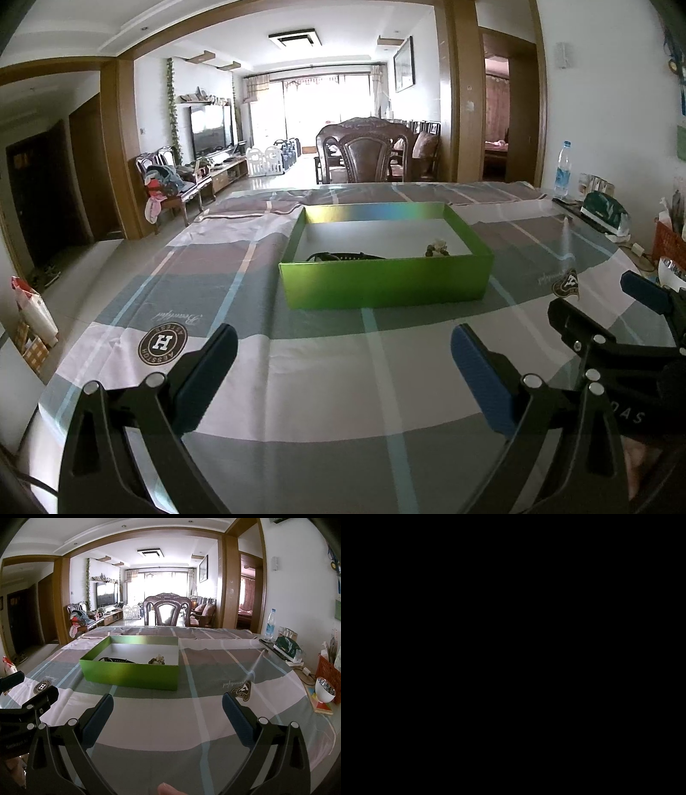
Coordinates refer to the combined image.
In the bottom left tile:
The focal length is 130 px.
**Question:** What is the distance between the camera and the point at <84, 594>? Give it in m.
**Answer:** about 3.03 m

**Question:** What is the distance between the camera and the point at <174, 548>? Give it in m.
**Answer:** about 3.03 m

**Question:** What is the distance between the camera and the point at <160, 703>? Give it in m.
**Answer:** about 0.29 m

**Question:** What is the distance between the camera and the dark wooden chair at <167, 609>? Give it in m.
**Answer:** about 1.15 m

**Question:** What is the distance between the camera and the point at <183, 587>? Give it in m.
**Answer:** about 5.21 m

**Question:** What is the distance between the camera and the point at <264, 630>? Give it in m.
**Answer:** about 1.00 m

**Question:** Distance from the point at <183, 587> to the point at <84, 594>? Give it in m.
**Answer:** about 4.08 m

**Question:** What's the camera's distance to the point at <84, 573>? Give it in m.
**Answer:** about 2.73 m

